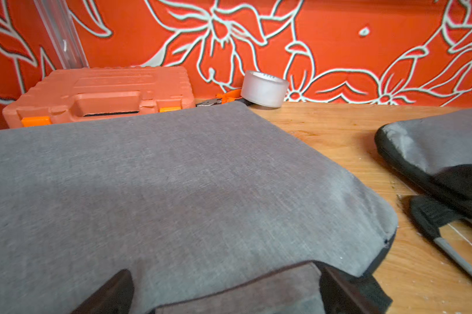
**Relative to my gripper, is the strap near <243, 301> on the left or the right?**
right

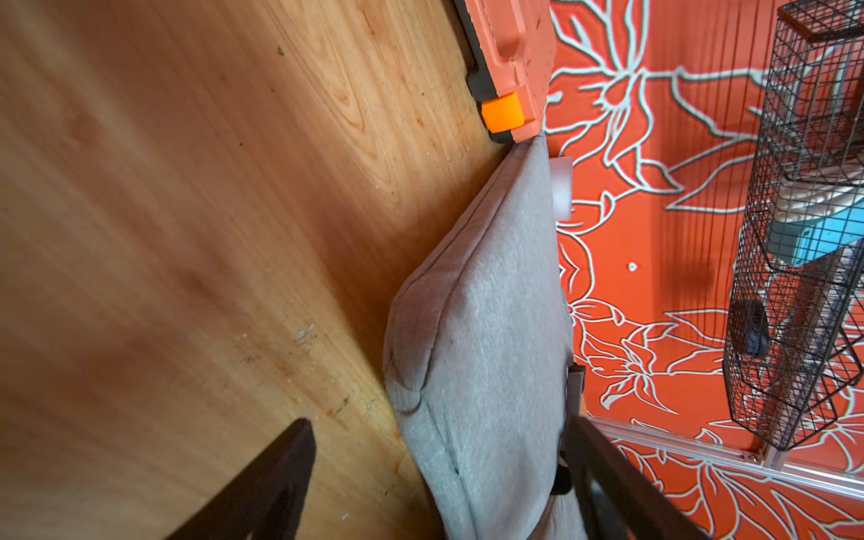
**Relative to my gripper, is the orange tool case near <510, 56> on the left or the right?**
right

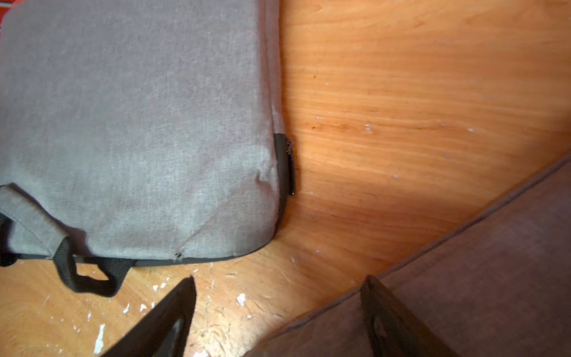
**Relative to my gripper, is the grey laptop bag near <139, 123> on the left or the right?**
left

